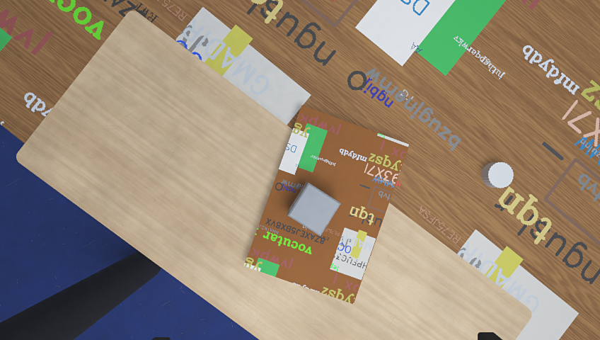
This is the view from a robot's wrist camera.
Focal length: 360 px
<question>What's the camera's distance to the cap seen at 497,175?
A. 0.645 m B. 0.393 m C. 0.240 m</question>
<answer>B</answer>
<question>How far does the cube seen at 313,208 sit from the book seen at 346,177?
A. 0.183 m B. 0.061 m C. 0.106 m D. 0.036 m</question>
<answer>B</answer>
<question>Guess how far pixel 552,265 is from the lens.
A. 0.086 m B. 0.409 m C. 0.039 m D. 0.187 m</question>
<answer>B</answer>
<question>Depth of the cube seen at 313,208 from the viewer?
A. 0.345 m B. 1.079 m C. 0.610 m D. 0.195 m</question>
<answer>A</answer>
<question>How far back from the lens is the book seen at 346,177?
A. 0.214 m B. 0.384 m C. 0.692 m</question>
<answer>B</answer>
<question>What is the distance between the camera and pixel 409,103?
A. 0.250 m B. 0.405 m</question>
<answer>B</answer>
